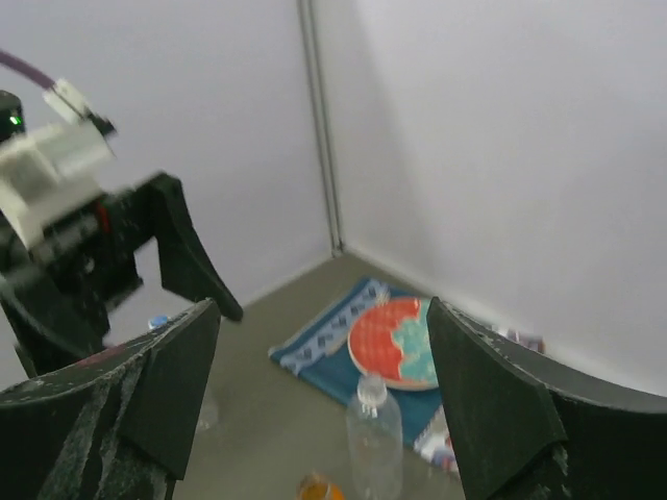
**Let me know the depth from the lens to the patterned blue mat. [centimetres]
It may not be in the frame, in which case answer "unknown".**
Approx. 74.3 cm.

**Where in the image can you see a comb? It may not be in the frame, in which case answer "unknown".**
unknown

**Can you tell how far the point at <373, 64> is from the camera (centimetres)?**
Approx. 77.9 cm.

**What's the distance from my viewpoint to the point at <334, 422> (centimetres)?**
Approx. 63.6 cm.

